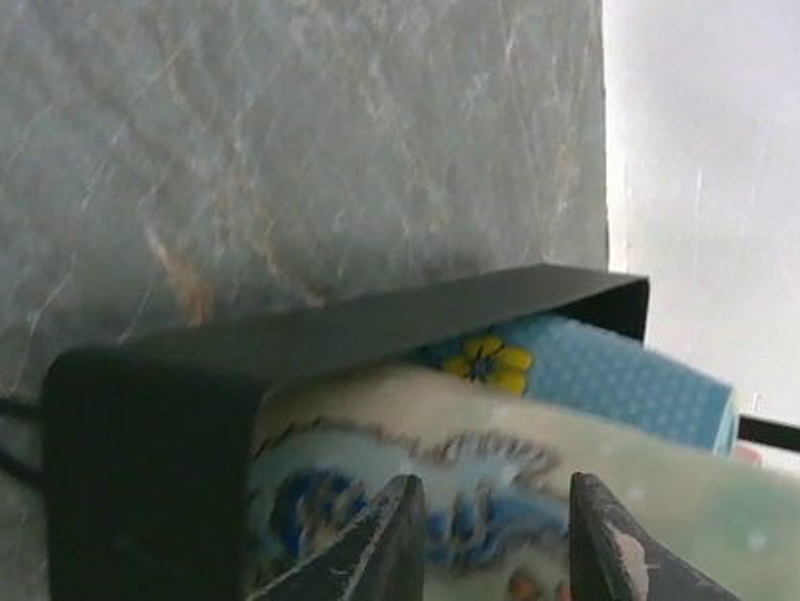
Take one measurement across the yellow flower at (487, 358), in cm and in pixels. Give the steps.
Physical span ~ 2.0 cm
Edges: (464, 352), (528, 371)
Span in pixels = sqrt((528 - 464)**2 + (371 - 352)**2) = 67 px
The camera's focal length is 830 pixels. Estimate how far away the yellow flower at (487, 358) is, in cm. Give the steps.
Distance from the camera = focal length * physical span / span in pixels = 830 * 2.0 / 67 = 24.8 cm
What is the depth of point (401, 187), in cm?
30.3
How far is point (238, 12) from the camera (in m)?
0.21
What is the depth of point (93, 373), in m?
0.16
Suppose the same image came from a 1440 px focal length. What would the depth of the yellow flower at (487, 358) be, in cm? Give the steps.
Distance from the camera = focal length * physical span / span in pixels = 1440 * 2.0 / 67 = 43.0 cm
